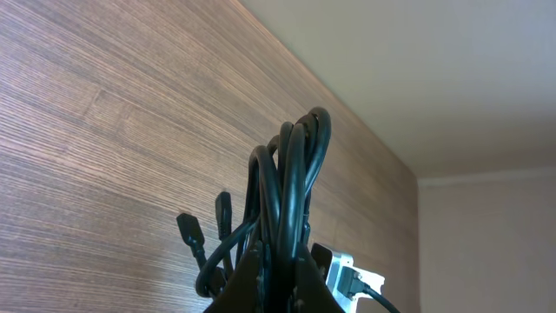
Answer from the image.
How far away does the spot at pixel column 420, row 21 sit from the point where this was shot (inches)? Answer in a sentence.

Its depth is about 18.8 in.

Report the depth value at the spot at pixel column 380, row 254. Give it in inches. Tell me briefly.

Approximately 27.8 in.

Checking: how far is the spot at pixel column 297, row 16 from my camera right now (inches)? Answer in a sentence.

It's roughly 20.3 in from the lens.

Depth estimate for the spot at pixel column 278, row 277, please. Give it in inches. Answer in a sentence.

It's about 3.3 in away.

